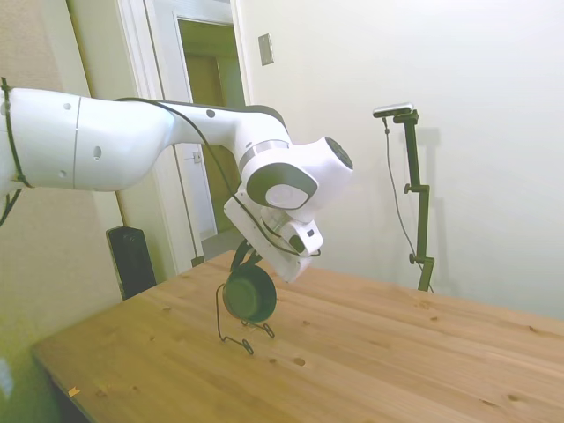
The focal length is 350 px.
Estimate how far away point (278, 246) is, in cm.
64.2
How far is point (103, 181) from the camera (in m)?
0.396
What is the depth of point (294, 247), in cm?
60.2
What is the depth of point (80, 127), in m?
0.365
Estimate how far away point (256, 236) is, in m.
0.659
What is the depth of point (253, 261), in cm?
68.7
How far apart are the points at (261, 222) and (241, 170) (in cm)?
15.6
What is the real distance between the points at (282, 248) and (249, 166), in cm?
19.9
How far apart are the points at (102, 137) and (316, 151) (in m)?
0.285
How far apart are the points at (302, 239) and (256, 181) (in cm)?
15.5
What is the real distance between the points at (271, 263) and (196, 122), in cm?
28.9
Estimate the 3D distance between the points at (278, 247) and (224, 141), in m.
0.213
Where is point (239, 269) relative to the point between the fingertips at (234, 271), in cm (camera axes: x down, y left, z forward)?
-0.9, -1.2, -2.4
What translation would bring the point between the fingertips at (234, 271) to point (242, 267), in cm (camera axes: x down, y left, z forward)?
-1.4, -2.0, -3.0
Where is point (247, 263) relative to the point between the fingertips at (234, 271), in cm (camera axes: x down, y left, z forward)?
-2.4, -3.0, -3.9
